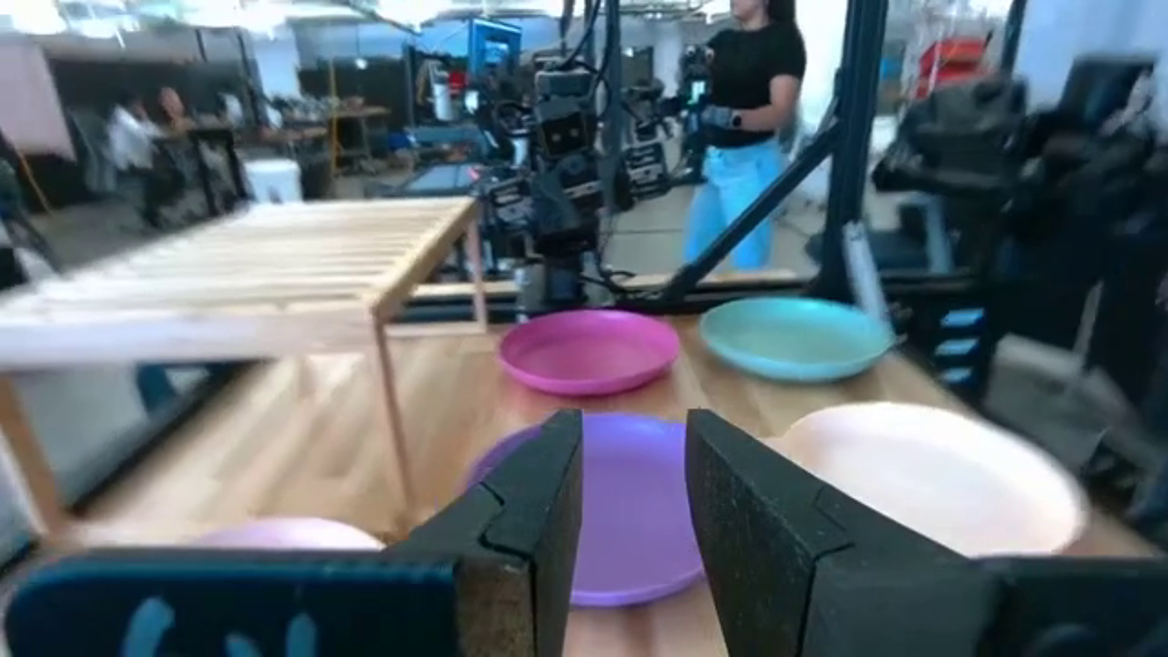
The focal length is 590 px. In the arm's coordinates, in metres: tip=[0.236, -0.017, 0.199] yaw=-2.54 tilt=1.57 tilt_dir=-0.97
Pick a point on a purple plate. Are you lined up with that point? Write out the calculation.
Purple plate: pixel (630, 530)
Going straight down, the gripper lands: below the image
Error right in the image ≈ 0.004 m
Error up in the image ≈ 0.239 m
Image right, in the arm's axes = (cos(yaw), sin(yaw)) = (cos(-2.54), sin(-2.54)) = (-0.824, -0.566)
Image up, in the arm's axes = (-sin(yaw), cos(yaw)) = (0.566, -0.824)
Move = error right · image right + error up · image up = 0.004 · (-0.824, -0.566) + 0.239 · (0.566, -0.824) = (0.132, -0.199) m
New position = tip + move = (0.236, -0.017) + (0.132, -0.199) = (0.368, -0.216) m
Length of the move = √(0.132² + (-0.199)²) = 0.239 m
Lined up (within 0.02 m)? 0.239 ≥ 0.02, so no
